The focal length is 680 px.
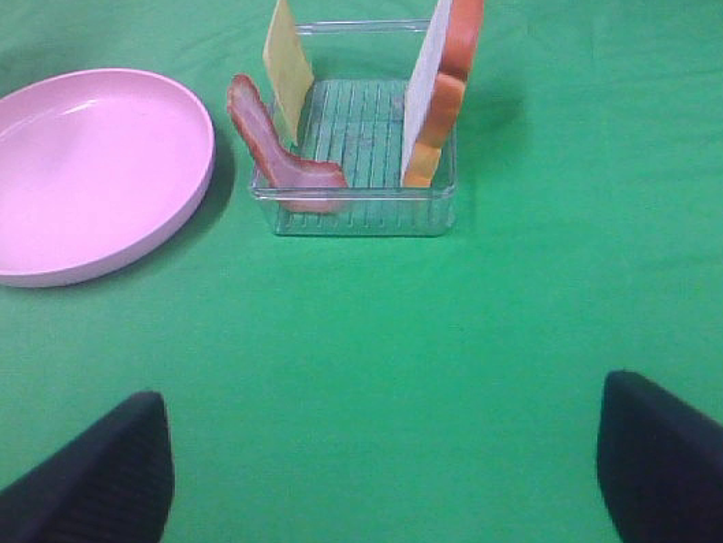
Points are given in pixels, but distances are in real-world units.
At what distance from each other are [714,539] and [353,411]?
11.99 inches

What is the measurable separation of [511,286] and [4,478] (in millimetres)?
307

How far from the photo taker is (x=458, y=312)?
0.42 metres

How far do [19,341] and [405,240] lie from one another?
250mm

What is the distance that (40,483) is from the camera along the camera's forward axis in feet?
0.29

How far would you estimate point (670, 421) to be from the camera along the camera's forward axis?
97 millimetres

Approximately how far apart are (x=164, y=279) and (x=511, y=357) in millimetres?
228

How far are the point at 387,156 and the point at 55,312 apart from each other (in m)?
0.25

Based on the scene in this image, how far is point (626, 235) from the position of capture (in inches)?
17.53

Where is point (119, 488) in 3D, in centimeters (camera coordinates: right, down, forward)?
(-3.5, 3.1, 10.0)

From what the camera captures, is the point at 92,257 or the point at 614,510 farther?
the point at 92,257

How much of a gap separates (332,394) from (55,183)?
0.897ft

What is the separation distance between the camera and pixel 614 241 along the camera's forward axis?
1.453 ft

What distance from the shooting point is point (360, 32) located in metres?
0.55

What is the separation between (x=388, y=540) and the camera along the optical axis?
339 millimetres

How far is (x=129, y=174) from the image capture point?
50.8cm

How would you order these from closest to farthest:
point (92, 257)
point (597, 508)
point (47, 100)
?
point (597, 508), point (92, 257), point (47, 100)

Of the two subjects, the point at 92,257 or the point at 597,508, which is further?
the point at 92,257

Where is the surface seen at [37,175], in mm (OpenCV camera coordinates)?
(-240, -71, 513)

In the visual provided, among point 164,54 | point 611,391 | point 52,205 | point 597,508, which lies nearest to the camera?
point 611,391

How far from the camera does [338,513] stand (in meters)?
0.35

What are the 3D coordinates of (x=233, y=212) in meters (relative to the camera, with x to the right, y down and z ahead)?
(-0.091, -0.042, 0.485)

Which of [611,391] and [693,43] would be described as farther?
[693,43]
